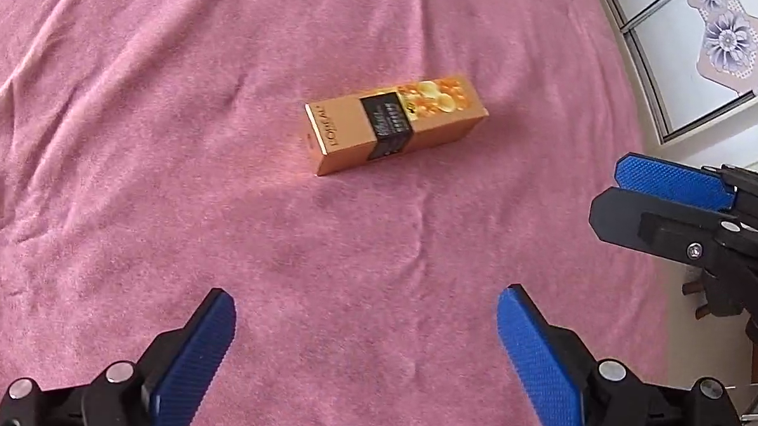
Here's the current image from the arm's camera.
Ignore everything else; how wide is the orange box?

About 4.5 centimeters

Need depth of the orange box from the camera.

About 23.6 centimeters

